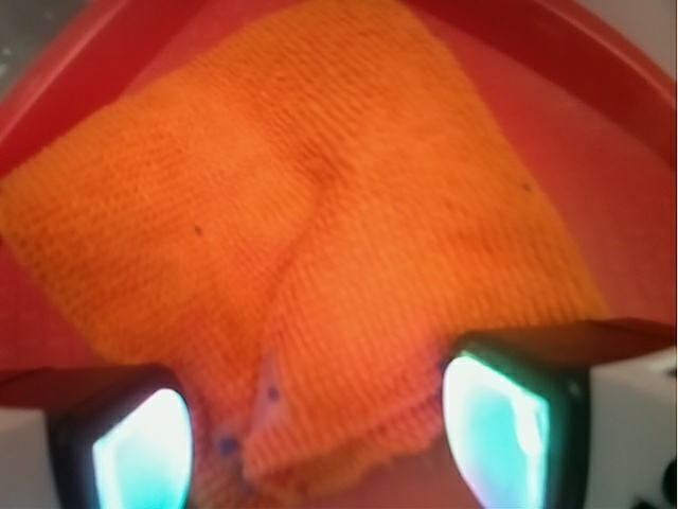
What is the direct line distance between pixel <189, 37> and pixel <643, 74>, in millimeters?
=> 122 millimeters
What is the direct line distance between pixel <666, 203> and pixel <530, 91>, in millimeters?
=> 46 millimeters
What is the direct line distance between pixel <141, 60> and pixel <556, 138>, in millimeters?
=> 116 millimeters
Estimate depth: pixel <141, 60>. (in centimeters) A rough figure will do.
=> 9 centimeters
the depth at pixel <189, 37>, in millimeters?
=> 97 millimeters
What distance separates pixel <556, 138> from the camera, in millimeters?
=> 87 millimeters
